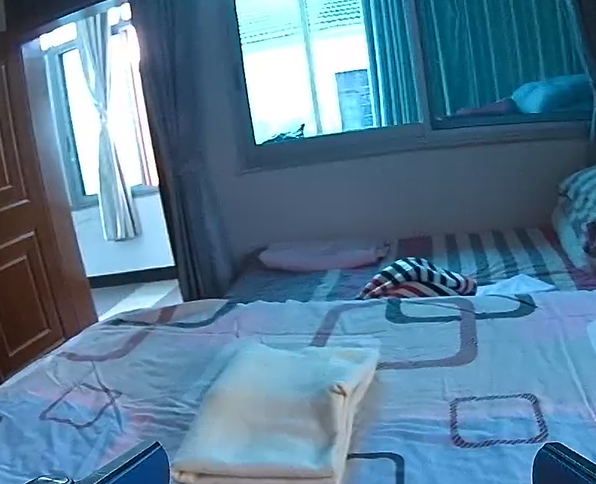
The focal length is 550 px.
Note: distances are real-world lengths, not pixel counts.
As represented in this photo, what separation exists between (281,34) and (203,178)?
2.591 ft

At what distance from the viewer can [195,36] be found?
7.984ft

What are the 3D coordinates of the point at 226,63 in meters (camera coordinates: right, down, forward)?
(-0.341, -0.837, 2.505)

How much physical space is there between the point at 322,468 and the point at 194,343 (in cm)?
45.4

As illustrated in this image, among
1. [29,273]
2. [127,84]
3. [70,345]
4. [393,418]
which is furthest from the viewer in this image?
[127,84]

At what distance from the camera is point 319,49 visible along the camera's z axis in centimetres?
256.8

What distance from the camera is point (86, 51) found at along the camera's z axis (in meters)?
4.12

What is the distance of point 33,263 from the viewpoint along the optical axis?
2.71 metres

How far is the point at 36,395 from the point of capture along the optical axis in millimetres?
772

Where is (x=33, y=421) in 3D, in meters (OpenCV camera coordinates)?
(-0.380, 0.241, 0.696)

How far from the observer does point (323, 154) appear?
248.8cm

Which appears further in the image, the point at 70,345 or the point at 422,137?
the point at 422,137

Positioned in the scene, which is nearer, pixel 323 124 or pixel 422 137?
pixel 422 137

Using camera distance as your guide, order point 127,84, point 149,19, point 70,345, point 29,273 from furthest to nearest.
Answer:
point 127,84 → point 29,273 → point 149,19 → point 70,345

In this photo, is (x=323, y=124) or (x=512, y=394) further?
(x=323, y=124)

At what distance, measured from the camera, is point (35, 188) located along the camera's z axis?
109.08 inches

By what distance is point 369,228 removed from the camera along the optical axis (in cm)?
246.7

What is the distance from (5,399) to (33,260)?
7.139 ft

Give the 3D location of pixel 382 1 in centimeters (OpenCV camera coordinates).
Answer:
(36.3, -111.9, 238.7)

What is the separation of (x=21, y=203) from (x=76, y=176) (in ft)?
6.69

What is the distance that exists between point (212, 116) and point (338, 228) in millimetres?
792

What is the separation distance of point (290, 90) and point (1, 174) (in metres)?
1.51

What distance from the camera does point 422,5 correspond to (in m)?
2.35
